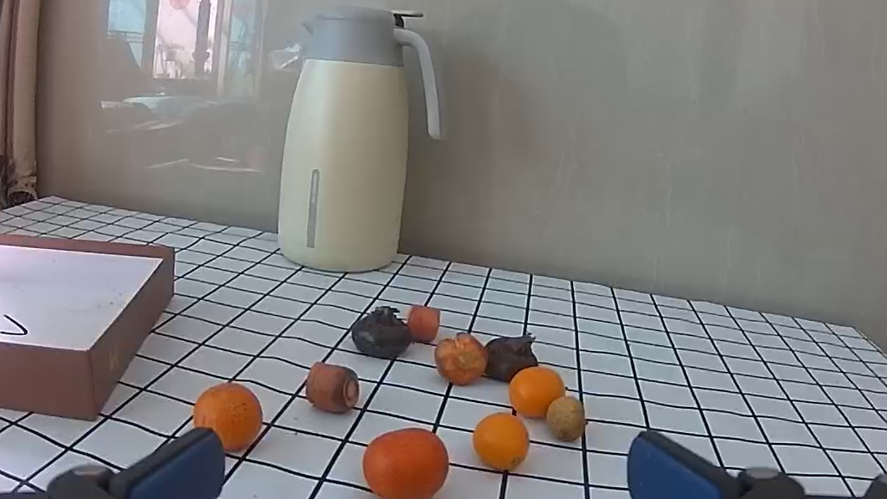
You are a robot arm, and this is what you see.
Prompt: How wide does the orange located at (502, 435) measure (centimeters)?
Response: 3.1 cm

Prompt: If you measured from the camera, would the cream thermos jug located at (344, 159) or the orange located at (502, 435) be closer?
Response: the orange

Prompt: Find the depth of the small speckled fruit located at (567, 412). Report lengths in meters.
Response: 0.377 m

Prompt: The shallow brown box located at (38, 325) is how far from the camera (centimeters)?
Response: 42.6 cm

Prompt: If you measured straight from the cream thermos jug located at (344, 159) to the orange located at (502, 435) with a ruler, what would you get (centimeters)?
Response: 36.5 cm

